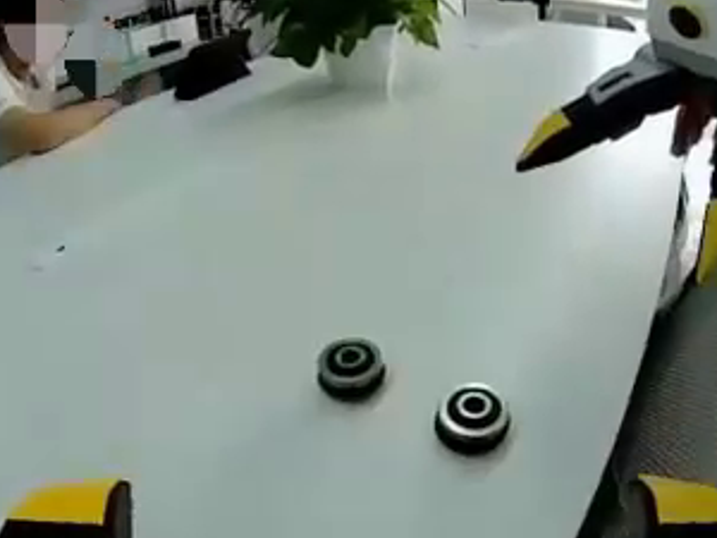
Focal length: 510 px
[request] Determine whether the small round metal wheel seen at (474, 414) is narrower than 2 centimeters. (Y/N)
[reply] N.
[request] How far does the camera sit from the small round metal wheel seen at (474, 414)? No need to be exact.
[reply] 27 centimeters.
[request] Say the depth of the plant seen at (326, 3). No need to be exact.
[reply] 81 centimeters.
